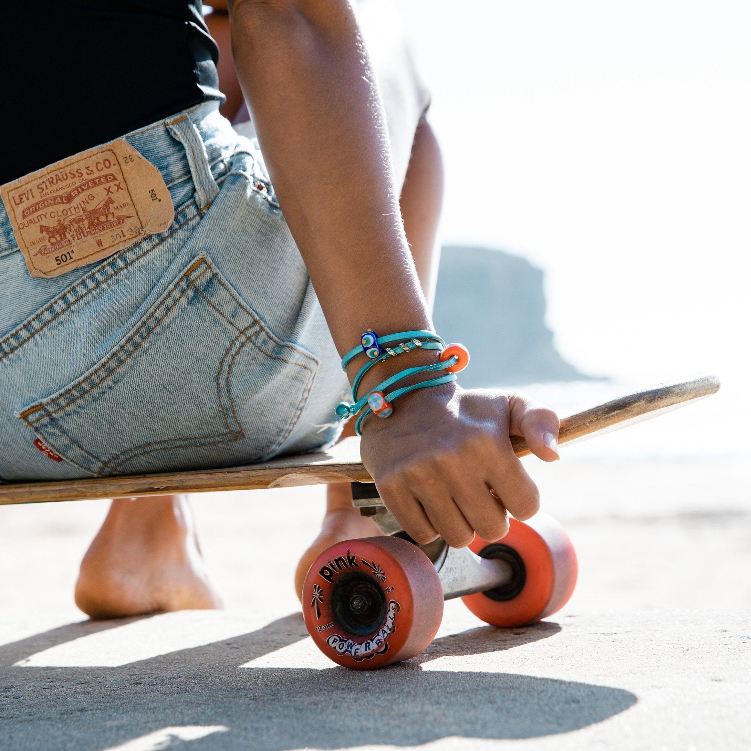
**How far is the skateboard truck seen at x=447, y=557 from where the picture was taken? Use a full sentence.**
Relative to the camera, the skateboard truck seen at x=447, y=557 sits at a depth of 66.8 cm.

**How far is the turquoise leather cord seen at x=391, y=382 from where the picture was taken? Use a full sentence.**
Relative to the camera, the turquoise leather cord seen at x=391, y=382 sits at a depth of 56.7 cm.

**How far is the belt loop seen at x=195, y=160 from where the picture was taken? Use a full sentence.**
Relative to the camera, the belt loop seen at x=195, y=160 sits at a depth of 63.2 cm.

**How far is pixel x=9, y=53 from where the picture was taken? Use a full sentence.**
Relative to the camera, pixel x=9, y=53 sits at a depth of 63.5 cm.

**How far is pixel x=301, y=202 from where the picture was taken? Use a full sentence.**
Relative to the camera, pixel x=301, y=202 sits at a depth of 59.4 cm.

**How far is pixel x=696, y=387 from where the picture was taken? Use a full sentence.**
Relative to the camera, pixel x=696, y=387 sits at a depth of 59.9 cm.

